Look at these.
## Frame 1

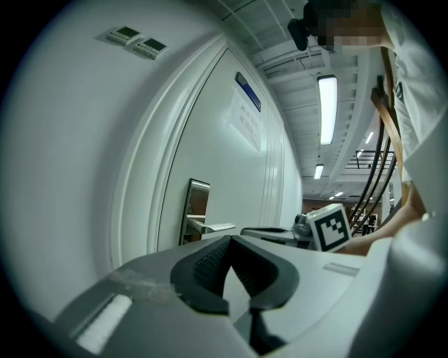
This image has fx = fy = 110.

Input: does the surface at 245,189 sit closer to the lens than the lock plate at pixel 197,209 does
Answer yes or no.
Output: No
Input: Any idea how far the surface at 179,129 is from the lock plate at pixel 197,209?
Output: 23cm
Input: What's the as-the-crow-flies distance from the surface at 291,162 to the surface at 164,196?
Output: 173cm
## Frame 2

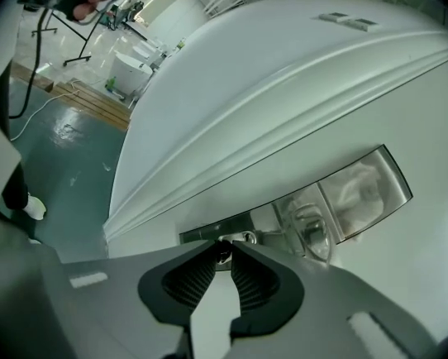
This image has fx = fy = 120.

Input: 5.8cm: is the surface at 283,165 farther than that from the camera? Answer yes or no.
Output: Yes
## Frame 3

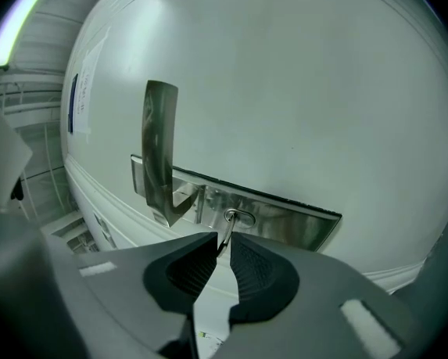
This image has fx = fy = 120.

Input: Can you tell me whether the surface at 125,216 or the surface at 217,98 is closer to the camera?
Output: The surface at 217,98
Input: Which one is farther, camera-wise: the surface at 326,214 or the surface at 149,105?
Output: The surface at 326,214
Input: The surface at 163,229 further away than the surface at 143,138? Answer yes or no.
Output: Yes
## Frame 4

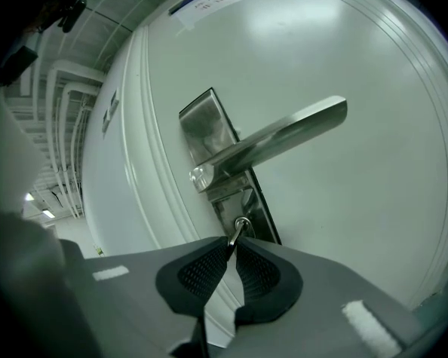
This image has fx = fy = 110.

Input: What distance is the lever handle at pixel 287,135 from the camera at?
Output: 7cm
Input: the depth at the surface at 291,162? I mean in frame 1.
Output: 147cm
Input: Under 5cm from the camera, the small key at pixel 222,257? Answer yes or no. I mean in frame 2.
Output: No
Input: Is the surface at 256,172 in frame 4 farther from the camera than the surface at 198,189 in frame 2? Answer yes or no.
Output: No
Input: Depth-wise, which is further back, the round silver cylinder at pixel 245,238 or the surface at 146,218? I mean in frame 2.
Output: The surface at 146,218
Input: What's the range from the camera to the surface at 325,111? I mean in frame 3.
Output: 8cm
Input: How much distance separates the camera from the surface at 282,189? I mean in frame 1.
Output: 93cm
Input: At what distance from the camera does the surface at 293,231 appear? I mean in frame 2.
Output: 11cm
